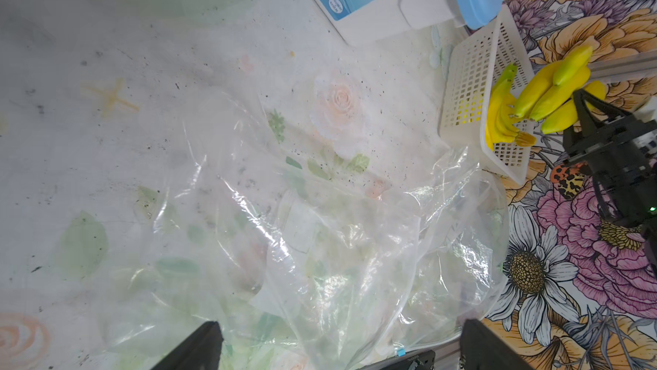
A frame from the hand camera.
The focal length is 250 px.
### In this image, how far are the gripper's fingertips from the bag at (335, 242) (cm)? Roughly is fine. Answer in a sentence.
It measures 27 cm.

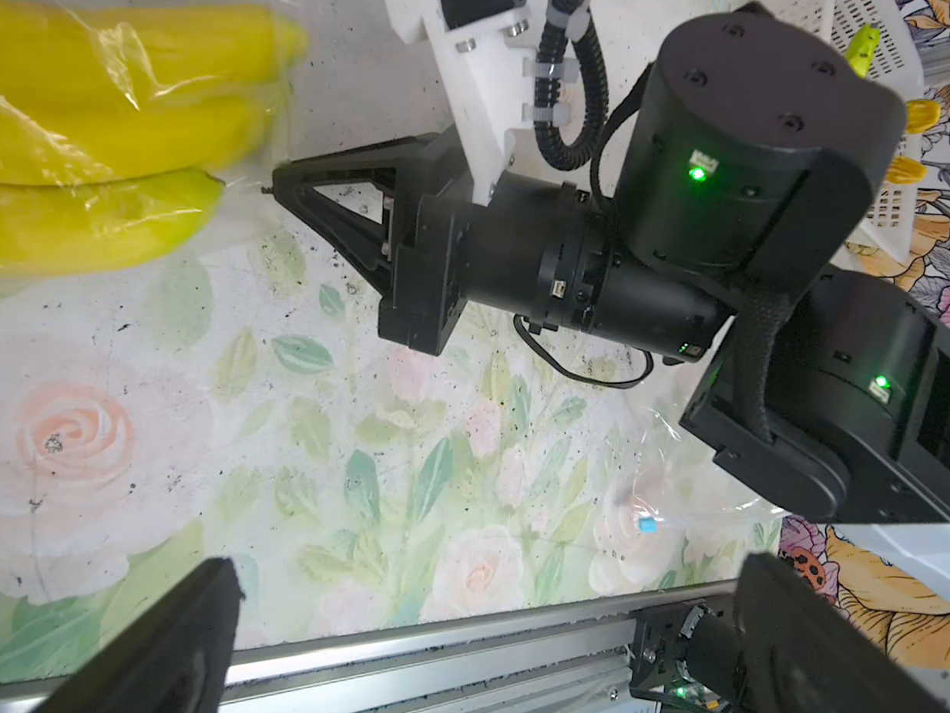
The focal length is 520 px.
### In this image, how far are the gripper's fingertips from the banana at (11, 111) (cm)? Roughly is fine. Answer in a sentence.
It measures 22 cm.

